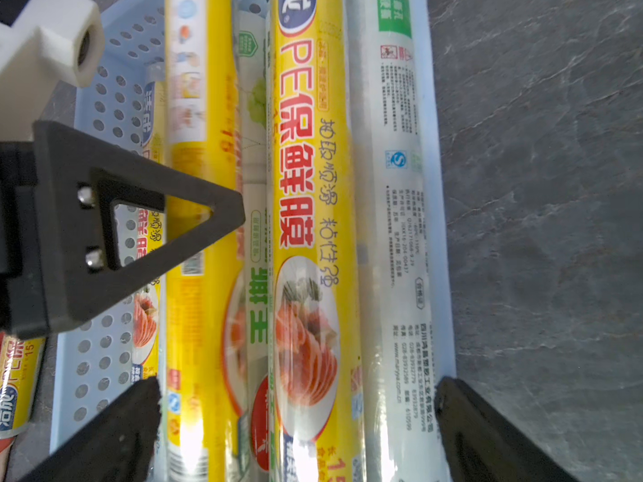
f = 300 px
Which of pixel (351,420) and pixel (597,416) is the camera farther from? pixel (597,416)
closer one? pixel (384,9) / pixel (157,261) pixel (157,261)
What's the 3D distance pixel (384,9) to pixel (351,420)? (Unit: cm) 18.8
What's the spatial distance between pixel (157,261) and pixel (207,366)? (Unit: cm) 5.5
